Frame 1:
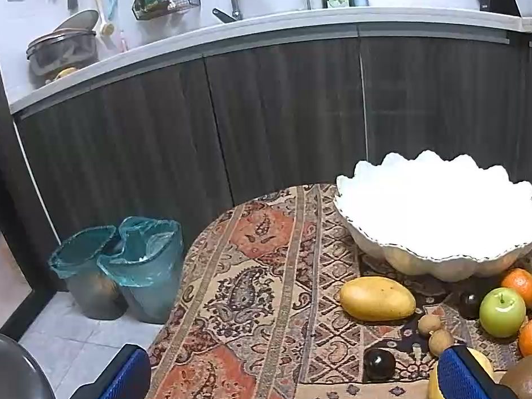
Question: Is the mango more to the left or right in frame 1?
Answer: Right

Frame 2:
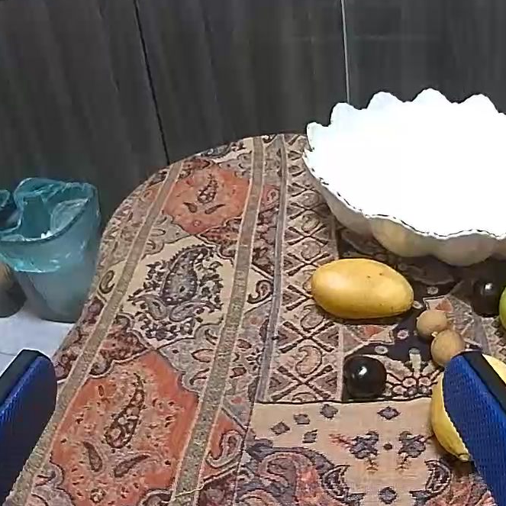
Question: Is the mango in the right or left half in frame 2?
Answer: Right

